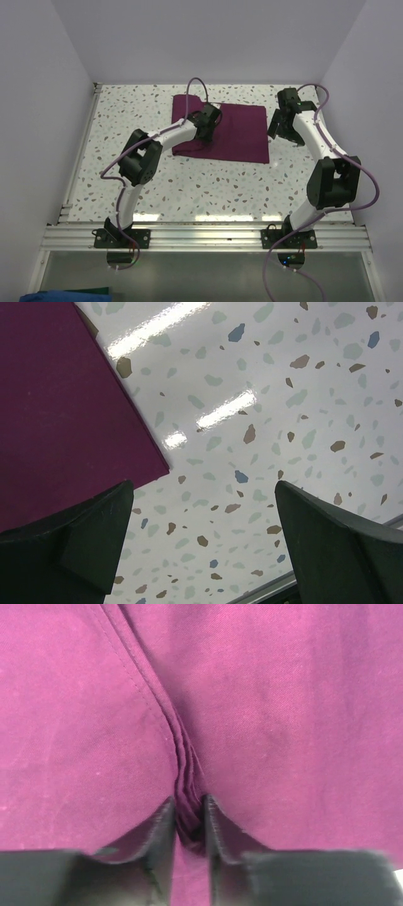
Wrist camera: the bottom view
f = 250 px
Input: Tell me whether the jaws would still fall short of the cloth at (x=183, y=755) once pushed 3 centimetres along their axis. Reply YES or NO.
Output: NO
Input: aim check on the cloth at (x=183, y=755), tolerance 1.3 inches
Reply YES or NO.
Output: YES
